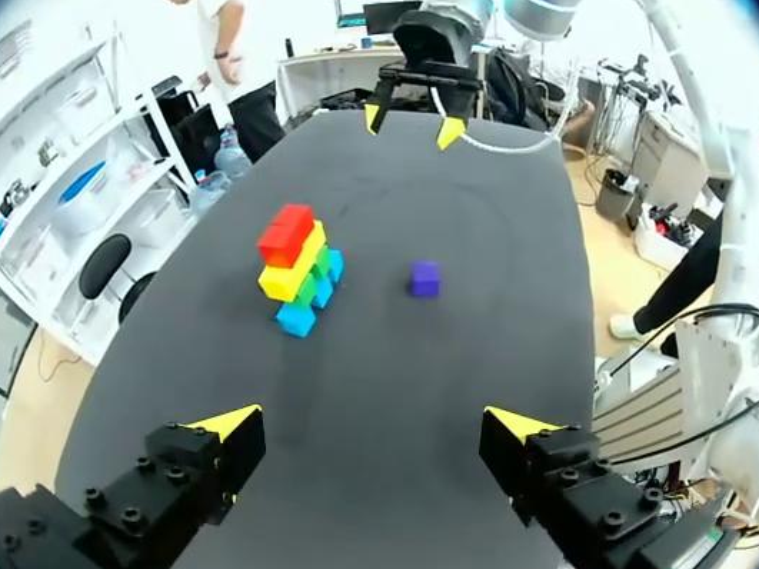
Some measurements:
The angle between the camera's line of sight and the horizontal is 52 degrees.
